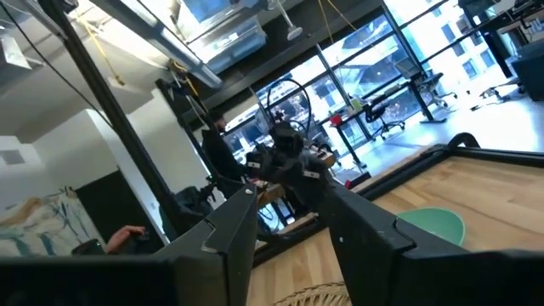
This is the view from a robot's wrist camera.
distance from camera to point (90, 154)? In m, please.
3.095 meters
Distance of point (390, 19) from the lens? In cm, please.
441.6 centimeters
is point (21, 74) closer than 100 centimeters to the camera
no
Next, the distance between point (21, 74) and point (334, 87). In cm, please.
381.6 centimeters
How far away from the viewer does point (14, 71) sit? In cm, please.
238.4 centimeters
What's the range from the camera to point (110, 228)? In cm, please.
280.2 centimeters
